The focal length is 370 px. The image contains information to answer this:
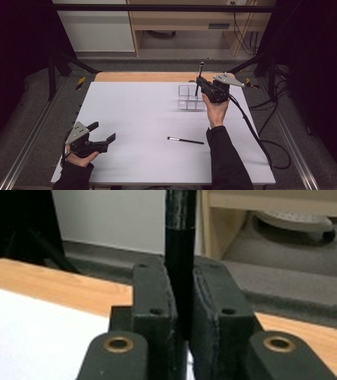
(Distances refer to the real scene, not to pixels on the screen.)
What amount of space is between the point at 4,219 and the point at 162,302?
5.186ft

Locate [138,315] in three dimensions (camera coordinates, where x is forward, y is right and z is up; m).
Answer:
(0.078, -0.006, -0.006)

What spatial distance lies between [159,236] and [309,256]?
0.698m

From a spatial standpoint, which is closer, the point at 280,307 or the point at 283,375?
the point at 283,375

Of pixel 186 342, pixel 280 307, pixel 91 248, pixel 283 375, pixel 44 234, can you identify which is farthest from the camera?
pixel 91 248

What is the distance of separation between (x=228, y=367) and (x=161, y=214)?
1.525 metres

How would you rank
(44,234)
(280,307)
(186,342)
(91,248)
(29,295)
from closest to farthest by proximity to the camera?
1. (186,342)
2. (29,295)
3. (280,307)
4. (44,234)
5. (91,248)

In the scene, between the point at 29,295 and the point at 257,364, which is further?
the point at 29,295

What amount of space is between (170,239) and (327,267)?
5.522 feet

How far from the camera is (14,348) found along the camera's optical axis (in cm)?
40.9

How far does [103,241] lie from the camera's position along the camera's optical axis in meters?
1.789

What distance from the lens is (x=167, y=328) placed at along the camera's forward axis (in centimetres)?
7.8

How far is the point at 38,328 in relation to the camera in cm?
43.7

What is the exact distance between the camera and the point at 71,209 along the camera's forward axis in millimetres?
1754

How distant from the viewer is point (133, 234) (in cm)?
169.1

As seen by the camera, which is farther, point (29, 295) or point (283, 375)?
point (29, 295)

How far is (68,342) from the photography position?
1.351 feet

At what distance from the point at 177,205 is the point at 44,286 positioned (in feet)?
1.641

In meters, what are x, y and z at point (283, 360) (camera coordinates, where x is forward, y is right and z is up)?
(0.067, 0.020, -0.013)

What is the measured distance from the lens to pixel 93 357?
0.067 meters

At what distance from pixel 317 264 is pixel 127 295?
1359 mm

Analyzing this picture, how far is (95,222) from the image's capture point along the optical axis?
5.728 feet

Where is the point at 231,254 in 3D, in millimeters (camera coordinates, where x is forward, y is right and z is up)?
(1805, 304, 150)
